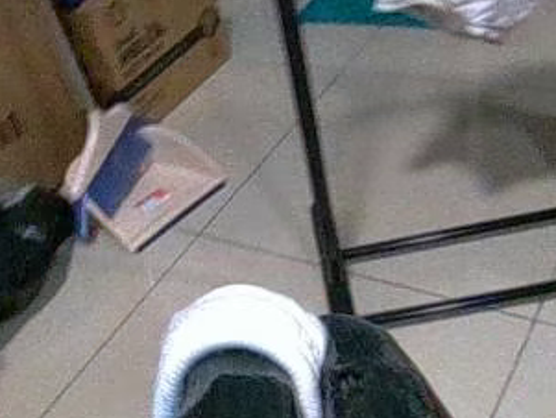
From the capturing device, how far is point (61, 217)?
4.093ft

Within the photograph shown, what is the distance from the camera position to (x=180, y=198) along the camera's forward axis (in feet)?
4.323

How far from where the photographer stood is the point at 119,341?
1.096 meters

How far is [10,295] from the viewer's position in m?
1.120

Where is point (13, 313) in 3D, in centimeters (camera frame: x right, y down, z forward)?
(-42.2, 16.7, 116.2)

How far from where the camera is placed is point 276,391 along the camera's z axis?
72 mm

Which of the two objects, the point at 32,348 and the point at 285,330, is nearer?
the point at 285,330

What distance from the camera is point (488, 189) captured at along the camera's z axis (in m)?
1.190

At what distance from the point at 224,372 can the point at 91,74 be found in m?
1.421

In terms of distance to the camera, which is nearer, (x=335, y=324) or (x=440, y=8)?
(x=335, y=324)

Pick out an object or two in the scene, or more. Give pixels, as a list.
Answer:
- white hanger [239,333]

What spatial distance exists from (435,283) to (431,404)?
101.2 centimetres

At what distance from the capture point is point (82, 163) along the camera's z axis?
1.279 meters

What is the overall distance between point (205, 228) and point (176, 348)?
1179 mm

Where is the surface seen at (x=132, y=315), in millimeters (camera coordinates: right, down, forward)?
(-225, 164, 1132)

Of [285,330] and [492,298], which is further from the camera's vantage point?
[492,298]

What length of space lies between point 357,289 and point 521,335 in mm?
232

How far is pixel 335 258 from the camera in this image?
3.365 feet
